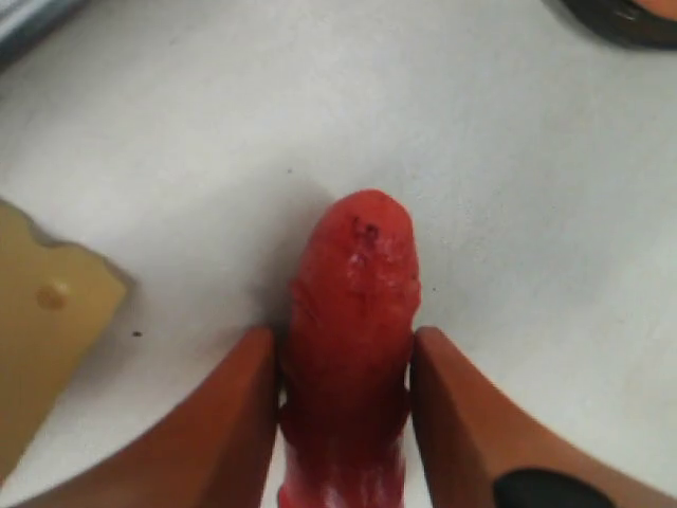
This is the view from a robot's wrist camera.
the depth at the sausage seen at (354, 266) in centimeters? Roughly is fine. 10 centimetres
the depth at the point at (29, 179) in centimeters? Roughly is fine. 10 centimetres
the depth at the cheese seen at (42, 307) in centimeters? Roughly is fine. 9 centimetres
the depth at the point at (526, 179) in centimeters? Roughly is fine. 13 centimetres
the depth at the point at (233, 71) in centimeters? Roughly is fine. 11 centimetres
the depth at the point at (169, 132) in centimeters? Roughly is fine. 11 centimetres
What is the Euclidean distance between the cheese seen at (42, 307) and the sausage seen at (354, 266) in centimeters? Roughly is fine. 6 centimetres
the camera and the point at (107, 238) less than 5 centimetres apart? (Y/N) N
